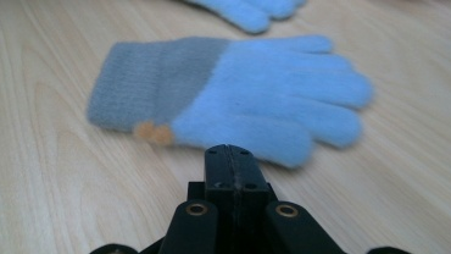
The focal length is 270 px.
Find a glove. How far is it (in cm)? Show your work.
Pixel: (263, 95)
Endpoints: (89, 105), (369, 100)
Apparent size = sqrt((369 - 89)^2 + (105 - 100)^2) = 280 px
True size ≈ 13.7 cm
Distance from the camera = focal length * true size / apparent size = 270 * 13.7 / 280 = 13.2 cm
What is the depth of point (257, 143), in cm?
11.8
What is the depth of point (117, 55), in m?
0.139
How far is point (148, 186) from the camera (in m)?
0.122
